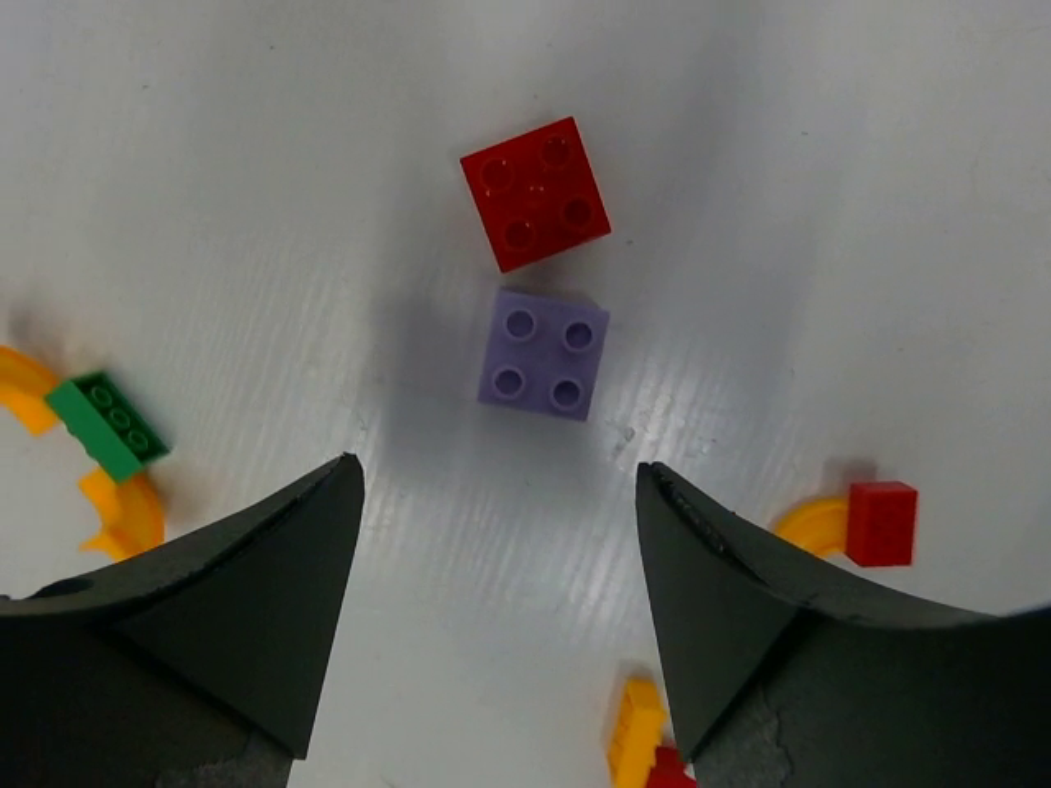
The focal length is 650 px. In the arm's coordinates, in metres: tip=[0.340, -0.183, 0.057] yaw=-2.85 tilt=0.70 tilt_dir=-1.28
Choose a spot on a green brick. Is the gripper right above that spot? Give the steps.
Green brick: pixel (119, 439)
Where the gripper would land: (504, 427)
Gap right in the image ≈ -0.110 m
Gap up in the image ≈ 0.000 m
Image right, in the arm's axes = (cos(yaw), sin(yaw)) = (cos(-2.85), sin(-2.85)) = (-0.958, -0.287)
Image up, in the arm's axes = (-sin(yaw), cos(yaw)) = (0.287, -0.958)
Move = gap right × image right + gap up × image up = -0.110 × (-0.958, -0.287) + 0.000 × (0.287, -0.958) = (0.105, 0.032) m
Target = tip + move = (0.340, -0.183) + (0.105, 0.032) = (0.445, -0.151) m
Length of the move = √(0.105² + 0.032²) = 0.110 m
Lined up (within 0.02 m)? 0.110 ≥ 0.02, so no
